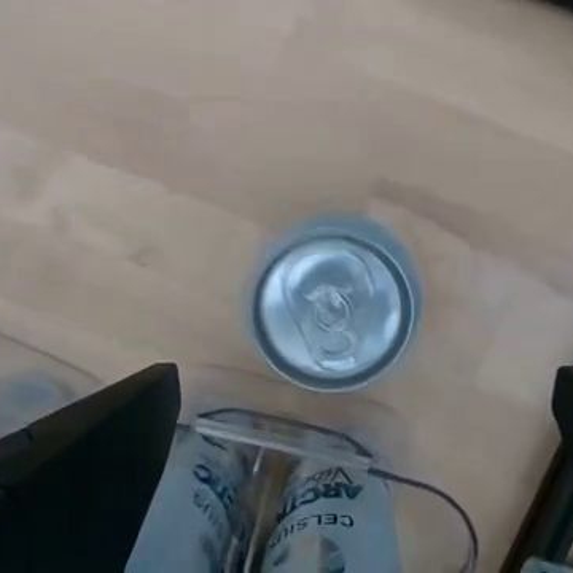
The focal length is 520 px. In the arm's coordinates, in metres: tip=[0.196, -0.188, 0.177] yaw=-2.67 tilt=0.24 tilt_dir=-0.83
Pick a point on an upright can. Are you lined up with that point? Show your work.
Upright can: pixel (336, 307)
Where the gripper would land: (366, 322)
Error right in the picture: about -0.010 m
Error up in the picture: about 0.005 m
Picture right, in the arm's axes = (cos(yaw), sin(yaw)) = (cos(-2.67), sin(-2.67)) = (-0.891, -0.454)
Picture up, in the arm's axes = (-sin(yaw), cos(yaw)) = (0.454, -0.891)
Move = error right * picture right + error up * picture up = -0.010 * (-0.891, -0.454) + 0.005 * (0.454, -0.891) = (0.011, 0.000) m
New position = tip + move = (0.196, -0.188) + (0.011, 0.000) = (0.207, -0.188) m
Length of the move = sqrt(0.011^2 + 0.000^2) = 0.011 m
Lined up (within 0.02 m)? 0.011 < 0.02, so yes
